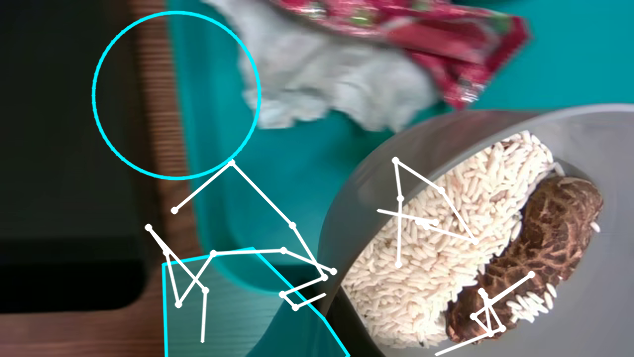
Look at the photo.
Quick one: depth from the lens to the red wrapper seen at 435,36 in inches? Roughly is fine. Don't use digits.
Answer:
seven inches
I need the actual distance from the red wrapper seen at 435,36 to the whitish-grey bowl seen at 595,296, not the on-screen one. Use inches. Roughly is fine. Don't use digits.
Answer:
six inches
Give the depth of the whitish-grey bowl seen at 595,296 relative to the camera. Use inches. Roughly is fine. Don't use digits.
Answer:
five inches
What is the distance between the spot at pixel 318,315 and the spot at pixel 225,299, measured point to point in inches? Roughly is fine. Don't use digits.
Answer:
seven inches
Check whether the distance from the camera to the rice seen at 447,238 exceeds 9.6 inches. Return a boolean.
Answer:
false
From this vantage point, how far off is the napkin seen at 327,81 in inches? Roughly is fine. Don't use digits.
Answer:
seven inches
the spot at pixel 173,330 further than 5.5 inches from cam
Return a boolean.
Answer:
true
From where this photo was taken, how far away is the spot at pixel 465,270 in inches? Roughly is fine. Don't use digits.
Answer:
four inches
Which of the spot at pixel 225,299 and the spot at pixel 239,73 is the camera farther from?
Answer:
the spot at pixel 225,299
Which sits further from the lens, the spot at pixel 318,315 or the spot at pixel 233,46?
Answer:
the spot at pixel 233,46
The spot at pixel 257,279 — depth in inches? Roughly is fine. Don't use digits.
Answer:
eight inches
